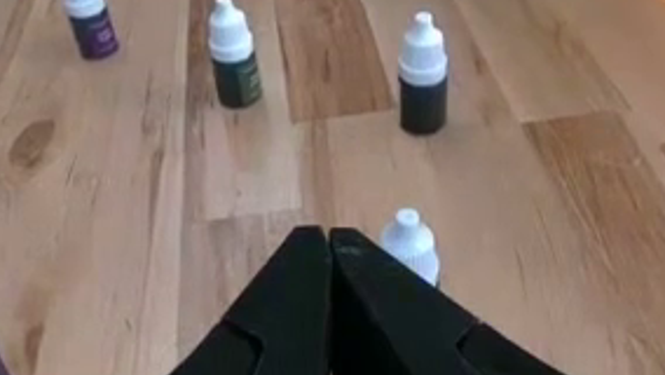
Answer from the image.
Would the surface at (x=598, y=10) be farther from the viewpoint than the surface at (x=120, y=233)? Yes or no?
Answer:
Yes.
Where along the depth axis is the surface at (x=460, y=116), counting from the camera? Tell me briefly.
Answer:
It's roughly 30.9 cm from the lens.
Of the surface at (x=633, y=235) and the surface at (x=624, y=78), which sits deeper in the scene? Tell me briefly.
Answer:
The surface at (x=624, y=78) is farther.
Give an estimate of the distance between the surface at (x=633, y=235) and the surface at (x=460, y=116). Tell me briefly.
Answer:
Estimated: 8.1 cm.
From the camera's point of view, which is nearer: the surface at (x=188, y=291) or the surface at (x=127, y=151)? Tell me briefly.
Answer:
The surface at (x=188, y=291).
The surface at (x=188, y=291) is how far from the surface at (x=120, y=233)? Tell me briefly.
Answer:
It's about 4.0 cm.
